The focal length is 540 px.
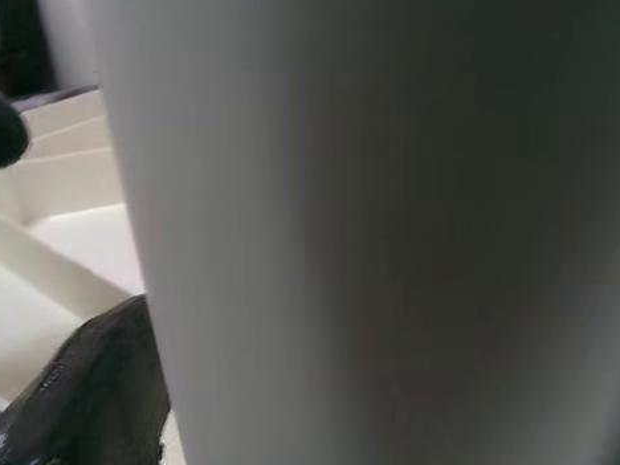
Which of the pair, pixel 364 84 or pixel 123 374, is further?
pixel 123 374

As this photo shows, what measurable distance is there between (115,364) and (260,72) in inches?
1.60

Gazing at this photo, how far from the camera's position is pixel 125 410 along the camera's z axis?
66 mm

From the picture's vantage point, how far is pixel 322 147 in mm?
49

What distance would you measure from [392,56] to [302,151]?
0.45 inches

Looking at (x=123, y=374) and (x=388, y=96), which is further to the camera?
(x=123, y=374)

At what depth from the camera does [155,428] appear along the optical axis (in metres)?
0.07

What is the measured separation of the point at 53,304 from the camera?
0.21 metres

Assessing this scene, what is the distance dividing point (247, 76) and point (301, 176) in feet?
0.03

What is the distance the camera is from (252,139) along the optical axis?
5.2 cm

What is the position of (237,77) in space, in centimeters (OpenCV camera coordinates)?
(-0.7, -1.4, 5.0)

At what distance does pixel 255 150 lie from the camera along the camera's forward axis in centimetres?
5.2

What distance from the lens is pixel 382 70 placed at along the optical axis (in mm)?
46

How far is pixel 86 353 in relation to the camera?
67 millimetres

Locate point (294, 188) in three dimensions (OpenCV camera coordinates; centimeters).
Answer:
(-0.1, -0.4, 5.1)
